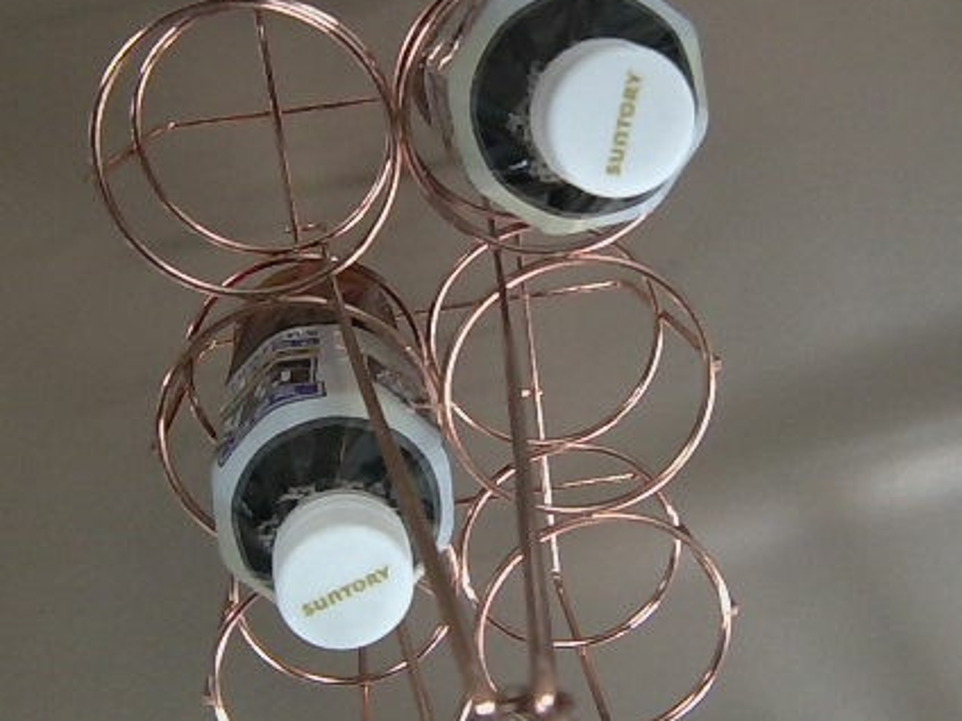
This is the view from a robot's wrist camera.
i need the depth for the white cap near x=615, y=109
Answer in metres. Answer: It's 0.233 m away.
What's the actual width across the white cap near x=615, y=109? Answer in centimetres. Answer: Somewhere near 3.6 cm.
